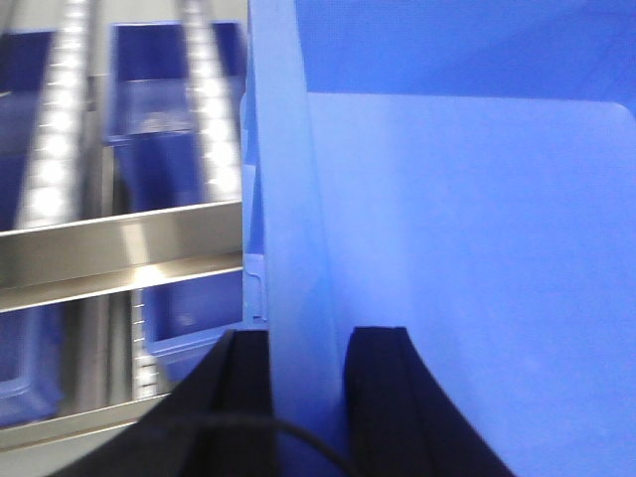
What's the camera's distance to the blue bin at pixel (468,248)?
31.5 cm.
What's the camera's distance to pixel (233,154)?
46.1 cm.
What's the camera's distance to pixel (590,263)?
32.3 cm.
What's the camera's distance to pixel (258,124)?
12.7 cm.
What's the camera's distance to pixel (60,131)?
48.5 cm.
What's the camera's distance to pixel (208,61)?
56.2 cm.
